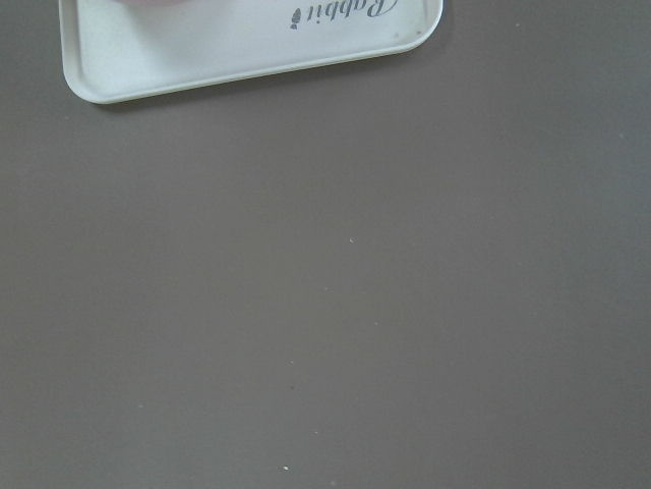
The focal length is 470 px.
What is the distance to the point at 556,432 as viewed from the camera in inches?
14.28

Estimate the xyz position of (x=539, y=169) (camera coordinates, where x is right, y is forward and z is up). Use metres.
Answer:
(0.164, 0.364, 0.060)

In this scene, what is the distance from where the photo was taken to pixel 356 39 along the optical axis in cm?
35.9

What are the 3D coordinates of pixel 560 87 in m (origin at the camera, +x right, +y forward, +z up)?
(0.181, 0.365, 0.124)

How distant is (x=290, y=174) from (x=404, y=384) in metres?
0.183

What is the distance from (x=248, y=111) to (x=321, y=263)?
130mm

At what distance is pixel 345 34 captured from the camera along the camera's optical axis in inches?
14.13

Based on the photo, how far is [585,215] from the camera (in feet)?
1.194

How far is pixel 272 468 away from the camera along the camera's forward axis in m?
0.362

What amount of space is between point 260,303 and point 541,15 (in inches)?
12.23

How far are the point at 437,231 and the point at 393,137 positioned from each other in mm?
81

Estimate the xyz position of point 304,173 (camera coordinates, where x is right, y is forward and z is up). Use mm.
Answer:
(-16, 364, 57)

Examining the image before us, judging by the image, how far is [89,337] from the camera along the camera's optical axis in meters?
0.363

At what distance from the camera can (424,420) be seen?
1.189ft

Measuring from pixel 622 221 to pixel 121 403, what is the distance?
410mm

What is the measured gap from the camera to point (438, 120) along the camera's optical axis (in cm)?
36.5

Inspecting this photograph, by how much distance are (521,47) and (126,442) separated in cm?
43.0

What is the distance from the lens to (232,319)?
1.192ft
